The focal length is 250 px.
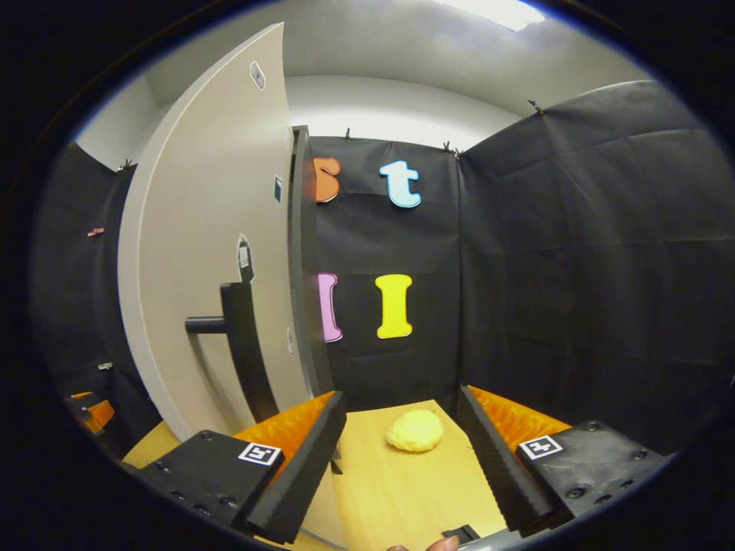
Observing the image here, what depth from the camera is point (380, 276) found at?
3.134 feet

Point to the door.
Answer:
(208, 268)

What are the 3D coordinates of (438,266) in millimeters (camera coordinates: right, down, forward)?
(294, -43, 999)

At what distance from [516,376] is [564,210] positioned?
64.2 cm

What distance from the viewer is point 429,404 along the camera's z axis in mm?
774

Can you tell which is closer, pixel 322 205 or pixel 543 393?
pixel 543 393

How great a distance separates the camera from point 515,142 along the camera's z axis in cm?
65.8

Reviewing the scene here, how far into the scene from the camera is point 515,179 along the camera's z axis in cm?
69.8

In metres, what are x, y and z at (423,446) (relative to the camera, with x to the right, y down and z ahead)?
(0.131, 0.502, 0.483)

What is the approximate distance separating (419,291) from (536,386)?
61.6cm

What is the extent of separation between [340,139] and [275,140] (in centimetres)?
81.4

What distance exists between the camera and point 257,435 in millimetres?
83

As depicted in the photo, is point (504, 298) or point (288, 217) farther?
point (504, 298)

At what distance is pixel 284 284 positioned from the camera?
1.089 ft

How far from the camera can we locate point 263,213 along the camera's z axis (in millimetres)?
259

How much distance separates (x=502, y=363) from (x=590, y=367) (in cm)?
37.3

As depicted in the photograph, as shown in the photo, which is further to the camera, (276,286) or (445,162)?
(445,162)

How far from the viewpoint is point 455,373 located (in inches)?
39.87
